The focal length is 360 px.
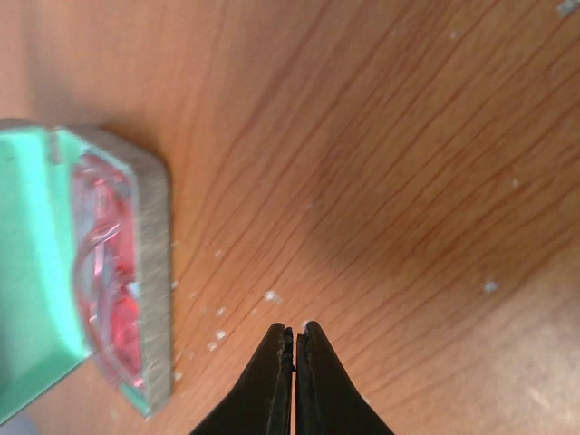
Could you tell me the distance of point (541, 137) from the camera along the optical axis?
0.07m

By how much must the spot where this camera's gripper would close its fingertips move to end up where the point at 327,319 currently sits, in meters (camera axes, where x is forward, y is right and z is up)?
(0.025, 0.011, -0.003)

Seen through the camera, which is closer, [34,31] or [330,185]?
[330,185]

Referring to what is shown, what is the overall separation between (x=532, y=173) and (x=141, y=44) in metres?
0.14

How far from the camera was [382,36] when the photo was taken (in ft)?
0.27

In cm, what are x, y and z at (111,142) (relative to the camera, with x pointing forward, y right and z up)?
(15.2, -7.7, 3.2)

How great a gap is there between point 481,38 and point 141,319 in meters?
0.17

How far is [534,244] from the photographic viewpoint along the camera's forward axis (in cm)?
7.8

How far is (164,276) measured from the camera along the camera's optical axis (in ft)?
0.55

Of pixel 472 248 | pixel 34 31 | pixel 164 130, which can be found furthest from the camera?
pixel 34 31

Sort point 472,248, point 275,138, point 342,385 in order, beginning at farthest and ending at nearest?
1. point 275,138
2. point 472,248
3. point 342,385

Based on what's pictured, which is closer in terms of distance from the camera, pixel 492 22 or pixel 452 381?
pixel 492 22

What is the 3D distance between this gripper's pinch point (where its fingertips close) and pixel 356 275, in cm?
2.7

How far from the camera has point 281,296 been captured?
5.15 inches

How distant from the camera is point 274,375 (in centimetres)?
6.5

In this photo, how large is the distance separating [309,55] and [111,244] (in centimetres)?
12.8

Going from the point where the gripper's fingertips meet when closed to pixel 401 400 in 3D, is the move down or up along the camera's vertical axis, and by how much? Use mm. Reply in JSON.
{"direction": "down", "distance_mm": 26}

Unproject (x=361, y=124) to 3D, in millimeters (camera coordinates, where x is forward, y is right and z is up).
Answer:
(93, 19, 24)

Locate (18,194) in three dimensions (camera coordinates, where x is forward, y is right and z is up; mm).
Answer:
(170, -132, 10)

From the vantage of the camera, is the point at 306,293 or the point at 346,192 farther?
the point at 306,293

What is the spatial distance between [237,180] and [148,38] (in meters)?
0.06

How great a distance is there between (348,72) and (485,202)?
46 millimetres

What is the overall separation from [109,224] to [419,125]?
0.14m

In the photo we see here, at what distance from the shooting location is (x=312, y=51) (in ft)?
0.31

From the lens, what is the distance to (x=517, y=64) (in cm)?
7.0

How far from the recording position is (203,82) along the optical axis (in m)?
0.12

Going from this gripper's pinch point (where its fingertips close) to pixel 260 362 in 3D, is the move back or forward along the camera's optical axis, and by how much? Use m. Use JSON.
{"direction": "back", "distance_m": 0.025}
